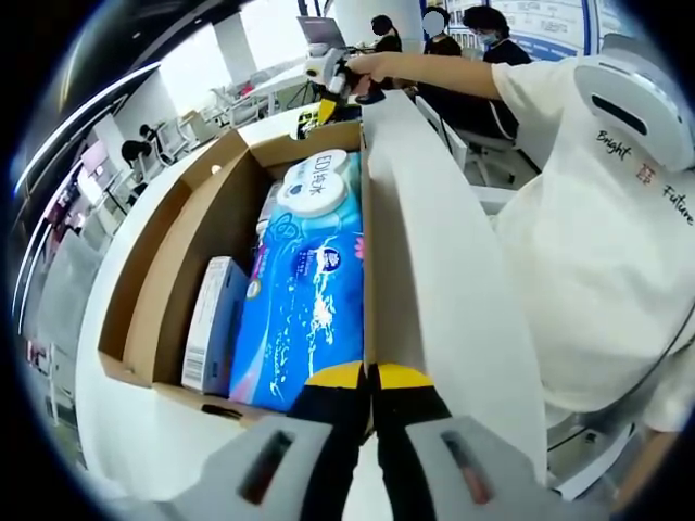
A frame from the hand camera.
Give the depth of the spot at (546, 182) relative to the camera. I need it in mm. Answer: 187mm
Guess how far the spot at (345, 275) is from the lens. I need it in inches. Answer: 6.1in
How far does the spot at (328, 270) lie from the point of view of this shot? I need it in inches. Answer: 6.2in
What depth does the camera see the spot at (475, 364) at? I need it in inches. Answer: 6.3in
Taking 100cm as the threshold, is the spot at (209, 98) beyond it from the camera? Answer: yes
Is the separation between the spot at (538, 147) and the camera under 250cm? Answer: yes
